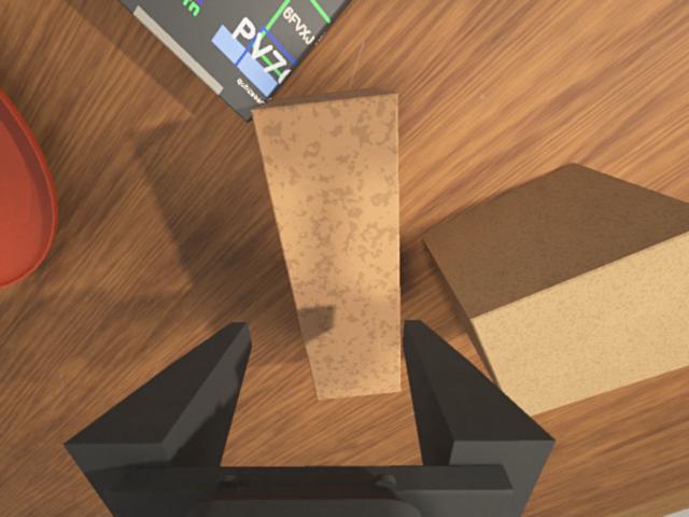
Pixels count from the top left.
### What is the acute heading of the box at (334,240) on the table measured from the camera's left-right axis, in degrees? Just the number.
84

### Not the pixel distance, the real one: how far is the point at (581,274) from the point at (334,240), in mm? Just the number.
108

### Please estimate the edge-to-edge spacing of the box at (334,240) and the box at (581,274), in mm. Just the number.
28

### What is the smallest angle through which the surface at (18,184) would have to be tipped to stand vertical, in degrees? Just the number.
90

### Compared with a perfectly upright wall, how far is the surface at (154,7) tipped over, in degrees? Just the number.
90

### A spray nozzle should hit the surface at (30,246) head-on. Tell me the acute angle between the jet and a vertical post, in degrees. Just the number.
22

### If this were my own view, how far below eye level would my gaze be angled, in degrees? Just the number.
59

